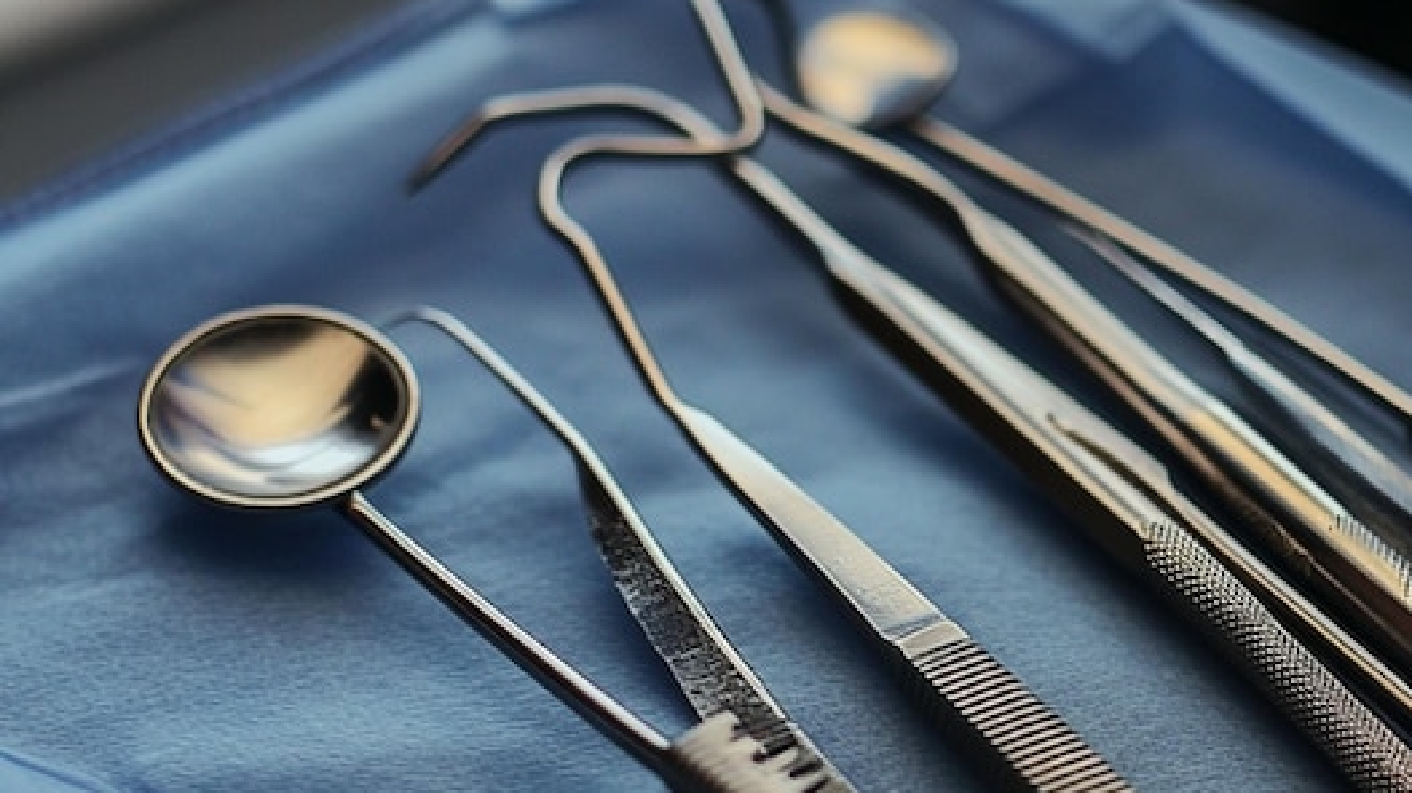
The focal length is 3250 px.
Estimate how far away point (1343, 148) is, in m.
0.298
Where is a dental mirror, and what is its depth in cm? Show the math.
Position in the image: (277, 408)
Edges: (140, 419), (416, 395)
Size in pixels = √((416 - 140)² + (419 - 395)²) = 277 px
Physical size ≈ 2.3 cm
Depth = focal length · physical size / size in pixels = 3250 · 2.3 / 277 = 27.0 cm
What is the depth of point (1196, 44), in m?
0.308
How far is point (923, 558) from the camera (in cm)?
26.2
